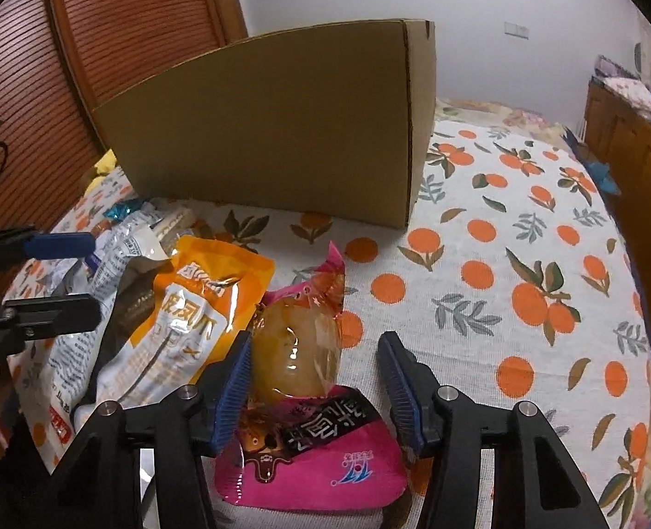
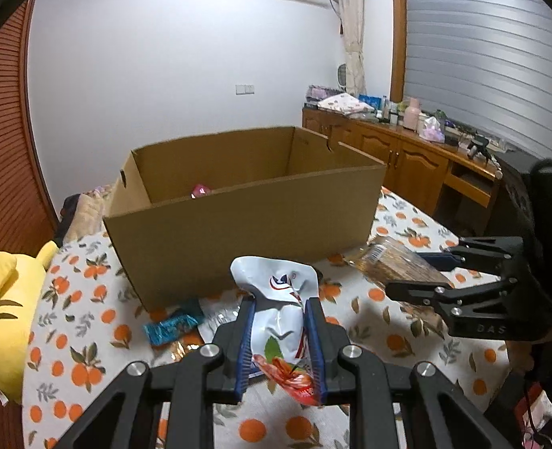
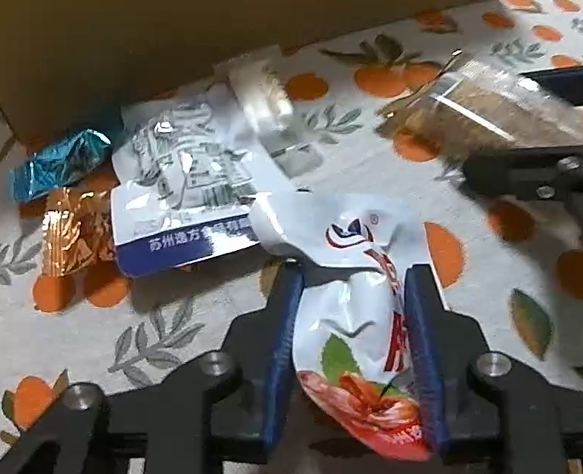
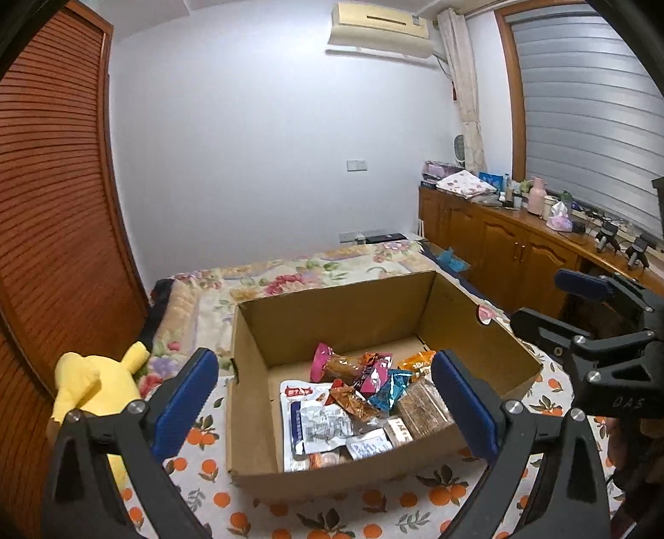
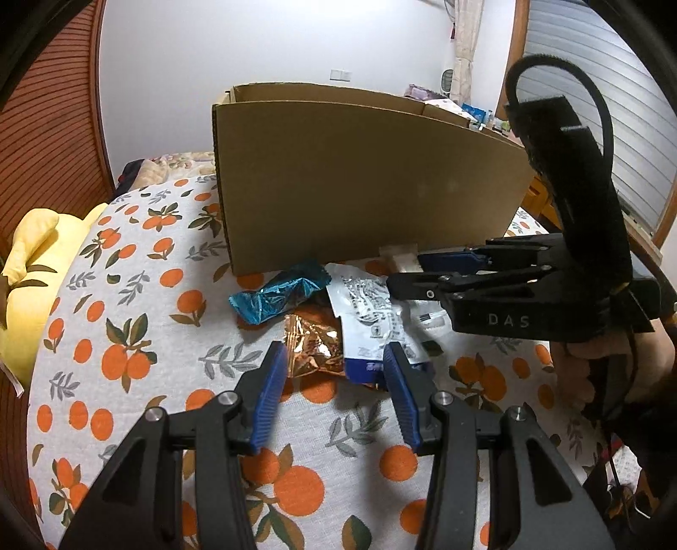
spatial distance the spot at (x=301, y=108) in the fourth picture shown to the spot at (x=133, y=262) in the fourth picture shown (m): 1.542
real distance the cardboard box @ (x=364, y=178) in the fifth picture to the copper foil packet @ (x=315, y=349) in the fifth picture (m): 0.108
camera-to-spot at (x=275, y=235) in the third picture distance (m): 0.122
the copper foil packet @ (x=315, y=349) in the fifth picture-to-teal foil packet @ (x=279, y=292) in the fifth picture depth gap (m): 0.025
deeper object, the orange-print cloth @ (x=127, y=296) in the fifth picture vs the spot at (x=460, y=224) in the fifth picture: spot at (x=460, y=224) in the fifth picture
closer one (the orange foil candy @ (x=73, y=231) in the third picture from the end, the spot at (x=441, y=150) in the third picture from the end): orange foil candy @ (x=73, y=231) in the third picture from the end
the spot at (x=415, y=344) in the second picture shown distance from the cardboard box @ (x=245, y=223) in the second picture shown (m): 0.211
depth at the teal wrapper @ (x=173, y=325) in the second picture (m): 0.205
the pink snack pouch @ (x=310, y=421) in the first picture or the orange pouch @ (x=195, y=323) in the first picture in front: pink snack pouch
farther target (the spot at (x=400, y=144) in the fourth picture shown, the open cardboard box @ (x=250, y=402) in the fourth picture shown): spot at (x=400, y=144) in the fourth picture shown
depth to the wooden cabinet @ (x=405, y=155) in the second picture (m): 1.357
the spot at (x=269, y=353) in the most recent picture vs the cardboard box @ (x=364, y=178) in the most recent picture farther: cardboard box @ (x=364, y=178) in the most recent picture
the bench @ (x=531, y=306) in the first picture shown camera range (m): 0.124
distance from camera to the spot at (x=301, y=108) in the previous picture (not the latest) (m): 1.694
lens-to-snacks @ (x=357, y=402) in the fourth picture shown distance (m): 0.278
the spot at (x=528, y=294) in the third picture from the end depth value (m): 0.141
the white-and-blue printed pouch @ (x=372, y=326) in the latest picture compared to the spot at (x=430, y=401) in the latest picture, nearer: spot at (x=430, y=401) in the latest picture
